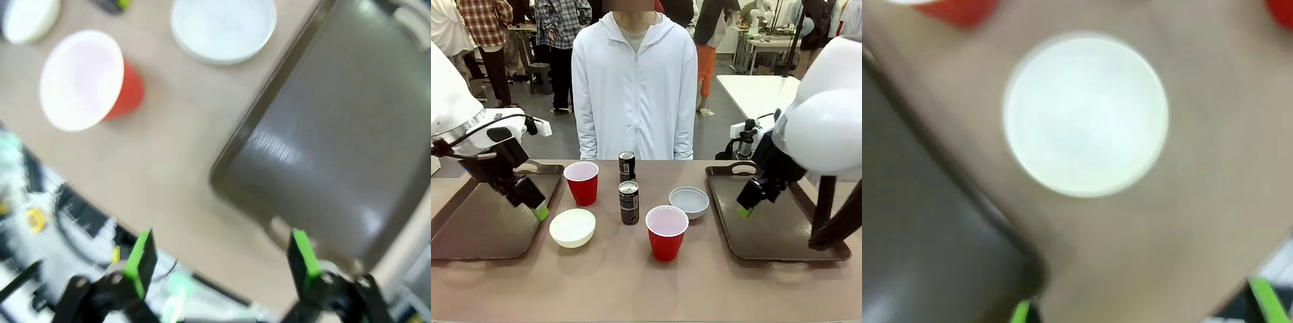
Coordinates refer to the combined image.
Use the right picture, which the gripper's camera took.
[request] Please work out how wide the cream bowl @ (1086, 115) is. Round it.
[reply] 11 cm
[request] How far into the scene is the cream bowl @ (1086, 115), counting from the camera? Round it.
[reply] 24 cm
